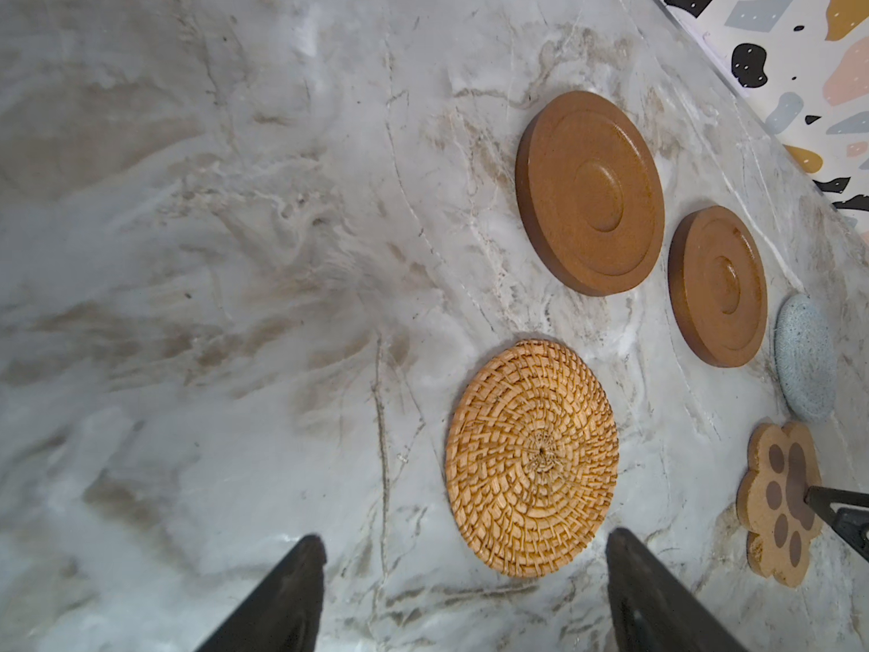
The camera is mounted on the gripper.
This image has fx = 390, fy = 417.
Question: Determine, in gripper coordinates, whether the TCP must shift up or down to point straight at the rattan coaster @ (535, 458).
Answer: It's down in the gripper's frame.

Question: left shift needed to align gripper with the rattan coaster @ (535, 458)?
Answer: no

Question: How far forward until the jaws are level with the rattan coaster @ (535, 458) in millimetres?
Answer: 80 mm in the pointing direction.

